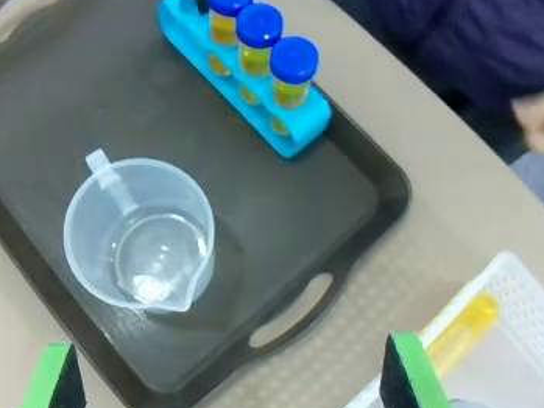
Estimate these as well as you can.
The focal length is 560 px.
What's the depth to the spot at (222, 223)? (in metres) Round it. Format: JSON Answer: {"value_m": 0.46}
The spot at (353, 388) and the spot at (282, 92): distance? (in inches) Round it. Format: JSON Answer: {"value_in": 9}
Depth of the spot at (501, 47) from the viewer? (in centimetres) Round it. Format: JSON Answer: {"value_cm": 51}
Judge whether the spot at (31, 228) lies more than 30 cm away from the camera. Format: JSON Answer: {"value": true}
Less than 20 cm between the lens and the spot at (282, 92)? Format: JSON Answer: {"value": false}
